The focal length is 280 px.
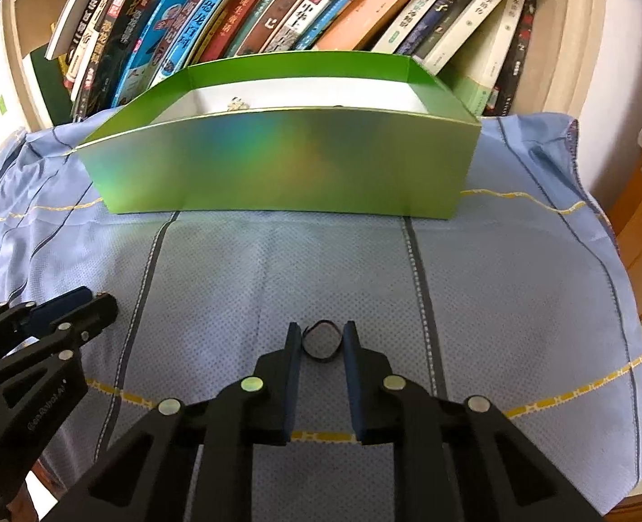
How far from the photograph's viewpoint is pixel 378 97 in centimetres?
28.3

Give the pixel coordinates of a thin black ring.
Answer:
(323, 340)

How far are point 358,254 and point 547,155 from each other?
0.814 ft

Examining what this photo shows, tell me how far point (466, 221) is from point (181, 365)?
7.83 inches

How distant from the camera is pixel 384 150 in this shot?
0.139 meters

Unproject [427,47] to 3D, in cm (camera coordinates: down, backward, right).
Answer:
(-24.9, -23.6, 12.3)

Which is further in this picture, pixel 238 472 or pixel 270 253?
pixel 270 253

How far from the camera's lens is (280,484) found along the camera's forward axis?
0.088 m

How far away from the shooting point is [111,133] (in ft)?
0.554

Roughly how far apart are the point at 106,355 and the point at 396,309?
169 mm

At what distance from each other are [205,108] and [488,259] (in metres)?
0.357

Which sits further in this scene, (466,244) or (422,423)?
(466,244)

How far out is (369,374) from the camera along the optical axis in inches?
3.26

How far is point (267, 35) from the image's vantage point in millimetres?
242

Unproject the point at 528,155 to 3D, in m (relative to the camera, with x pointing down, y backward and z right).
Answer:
(-0.124, -0.243, 0.245)

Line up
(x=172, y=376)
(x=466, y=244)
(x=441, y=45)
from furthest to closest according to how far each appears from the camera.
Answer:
(x=441, y=45) > (x=466, y=244) > (x=172, y=376)

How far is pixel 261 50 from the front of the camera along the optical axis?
0.258m

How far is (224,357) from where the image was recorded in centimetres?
12.5
